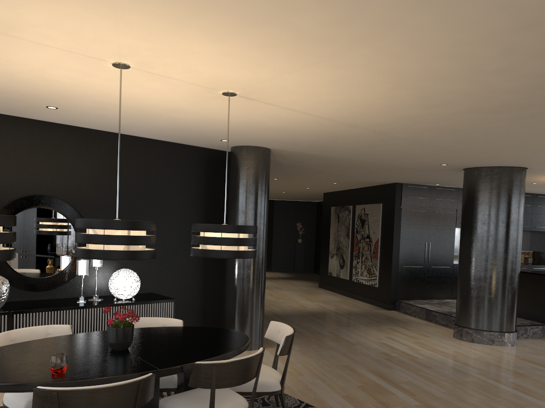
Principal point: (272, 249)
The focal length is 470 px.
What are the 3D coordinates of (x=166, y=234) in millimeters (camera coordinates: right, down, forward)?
(-1386, -189, 6163)

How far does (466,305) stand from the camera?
292 inches

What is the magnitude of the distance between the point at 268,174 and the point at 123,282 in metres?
2.41

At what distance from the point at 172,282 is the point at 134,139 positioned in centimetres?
189

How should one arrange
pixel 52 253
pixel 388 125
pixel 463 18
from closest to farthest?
1. pixel 463 18
2. pixel 388 125
3. pixel 52 253

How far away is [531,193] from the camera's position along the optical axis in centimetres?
1107

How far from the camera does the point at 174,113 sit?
14.9 feet

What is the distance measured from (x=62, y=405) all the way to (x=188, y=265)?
4.04 metres

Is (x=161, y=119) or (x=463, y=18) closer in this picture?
(x=463, y=18)

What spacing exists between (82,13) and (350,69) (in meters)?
1.65

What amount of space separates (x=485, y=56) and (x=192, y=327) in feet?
9.79

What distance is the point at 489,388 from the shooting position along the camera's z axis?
5156mm

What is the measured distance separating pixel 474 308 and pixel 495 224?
1334 millimetres

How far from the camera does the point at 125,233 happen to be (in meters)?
3.10

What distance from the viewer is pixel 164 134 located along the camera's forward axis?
566 centimetres

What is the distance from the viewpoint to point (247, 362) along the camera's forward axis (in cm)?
311

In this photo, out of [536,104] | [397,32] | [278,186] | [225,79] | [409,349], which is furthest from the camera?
[278,186]

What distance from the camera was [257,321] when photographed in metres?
6.36

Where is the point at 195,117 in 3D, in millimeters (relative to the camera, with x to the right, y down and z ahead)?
(-773, -1314, 4693)

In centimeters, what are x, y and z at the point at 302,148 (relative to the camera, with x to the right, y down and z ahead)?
(39, -134, 623)

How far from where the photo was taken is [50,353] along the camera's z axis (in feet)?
10.3

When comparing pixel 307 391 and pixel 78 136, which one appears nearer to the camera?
pixel 307 391

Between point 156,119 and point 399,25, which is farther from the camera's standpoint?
point 156,119
